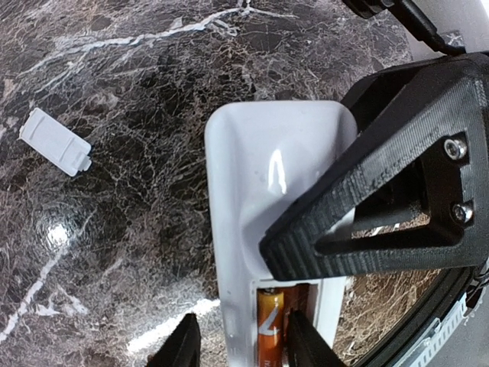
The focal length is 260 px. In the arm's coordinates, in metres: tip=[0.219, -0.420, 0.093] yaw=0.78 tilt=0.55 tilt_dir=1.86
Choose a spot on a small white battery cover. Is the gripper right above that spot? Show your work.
Small white battery cover: at (66, 151)
Going straight down, the gripper lands at: (244, 323)
Gap right in the picture ~ -0.094 m
Gap up in the picture ~ 0.081 m
Picture right, in the arm's axes = (cos(yaw), sin(yaw)) = (cos(0.78), sin(0.78)) = (0.711, 0.703)
Picture up, in the arm's axes = (-sin(yaw), cos(yaw)) = (-0.703, 0.711)
Move = gap right * picture right + gap up * picture up = -0.094 * (0.711, 0.703) + 0.081 * (-0.703, 0.711) = (-0.124, -0.008) m
Goal = tip + move = (0.219, -0.420) + (-0.124, -0.008) = (0.095, -0.428) m
Length of the move = sqrt((-0.124)**2 + (-0.008)**2) = 0.124 m
Lined up (within 0.02 m)? 0.124 >= 0.02, so no
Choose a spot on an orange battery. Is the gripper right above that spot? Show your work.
Orange battery: at (270, 298)
Going straight down, the gripper lands at: (244, 323)
Gap right in the picture ~ 0.007 m
Gap up in the picture ~ 0.014 m
Picture right, in the arm's axes = (cos(yaw), sin(yaw)) = (cos(0.78), sin(0.78)) = (0.711, 0.703)
Picture up, in the arm's axes = (-sin(yaw), cos(yaw)) = (-0.703, 0.711)
Move = gap right * picture right + gap up * picture up = 0.007 * (0.711, 0.703) + 0.014 * (-0.703, 0.711) = (-0.005, 0.015) m
Goal = tip + move = (0.219, -0.420) + (-0.005, 0.015) = (0.214, -0.405) m
Length of the move = sqrt((-0.005)**2 + 0.015**2) = 0.016 m
Lined up (within 0.02 m)? 0.016 < 0.02, so yes
